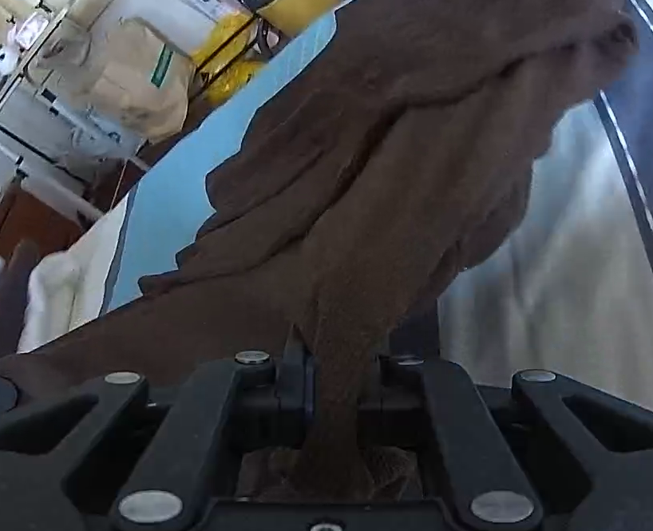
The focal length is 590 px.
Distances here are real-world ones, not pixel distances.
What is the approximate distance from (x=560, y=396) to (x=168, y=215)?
2.363 feet

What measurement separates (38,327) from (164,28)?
1.609m

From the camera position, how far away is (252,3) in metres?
1.630

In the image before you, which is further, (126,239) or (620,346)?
(126,239)

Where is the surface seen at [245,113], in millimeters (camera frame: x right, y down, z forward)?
(-101, -187, 721)

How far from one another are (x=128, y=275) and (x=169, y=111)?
3.813 feet

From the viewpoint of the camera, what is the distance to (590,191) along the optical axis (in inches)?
11.74

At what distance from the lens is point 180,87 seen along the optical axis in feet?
5.967

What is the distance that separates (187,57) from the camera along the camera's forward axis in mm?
1962

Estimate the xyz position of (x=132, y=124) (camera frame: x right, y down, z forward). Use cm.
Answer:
(-62.5, -44.1, 180.5)

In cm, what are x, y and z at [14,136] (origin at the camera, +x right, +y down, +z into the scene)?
(-121.6, -47.7, 205.8)

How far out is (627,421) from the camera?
0.252 ft

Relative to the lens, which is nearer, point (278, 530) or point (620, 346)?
point (278, 530)

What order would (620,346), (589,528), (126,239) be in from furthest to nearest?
(126,239)
(620,346)
(589,528)

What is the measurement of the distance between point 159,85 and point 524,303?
1695 mm

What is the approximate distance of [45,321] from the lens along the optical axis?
75.9cm

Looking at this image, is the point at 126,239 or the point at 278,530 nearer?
the point at 278,530

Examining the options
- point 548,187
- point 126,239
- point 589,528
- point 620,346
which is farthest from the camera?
point 126,239

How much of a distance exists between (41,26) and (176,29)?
64.9cm

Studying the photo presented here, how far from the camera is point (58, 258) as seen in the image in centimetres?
84.1

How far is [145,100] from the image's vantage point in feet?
5.706

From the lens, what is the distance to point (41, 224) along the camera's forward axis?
157.7cm

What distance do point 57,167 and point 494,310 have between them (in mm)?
2178
